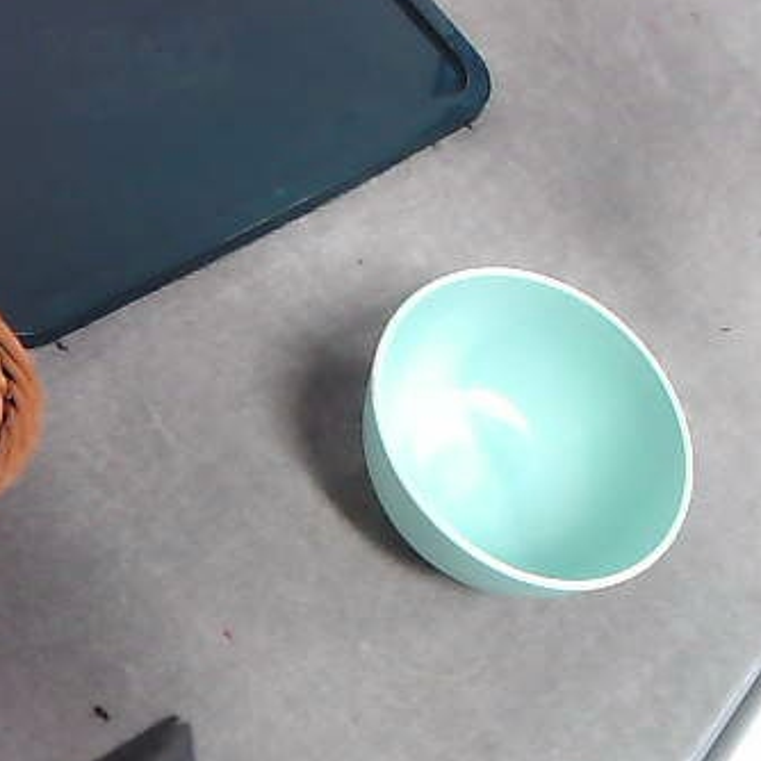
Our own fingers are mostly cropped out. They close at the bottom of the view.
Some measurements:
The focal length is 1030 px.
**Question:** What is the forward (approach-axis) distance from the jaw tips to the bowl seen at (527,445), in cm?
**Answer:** 28.2 centimeters

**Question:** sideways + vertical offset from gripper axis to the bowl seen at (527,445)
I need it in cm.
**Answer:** right 0.7 centimeters, down 5.4 centimeters

